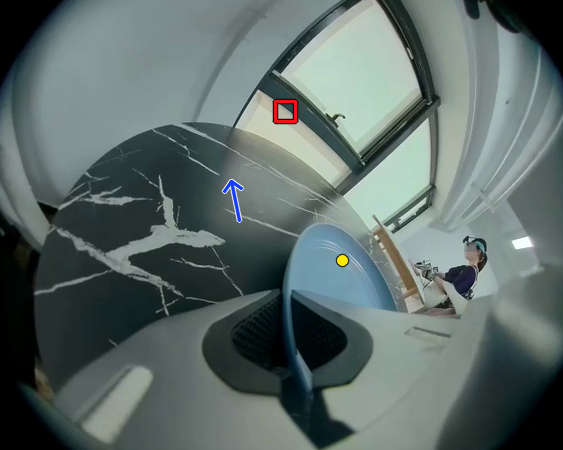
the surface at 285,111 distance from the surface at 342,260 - 29 in
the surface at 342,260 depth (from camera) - 8 in
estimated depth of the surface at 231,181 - 7 in
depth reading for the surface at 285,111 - 22 in
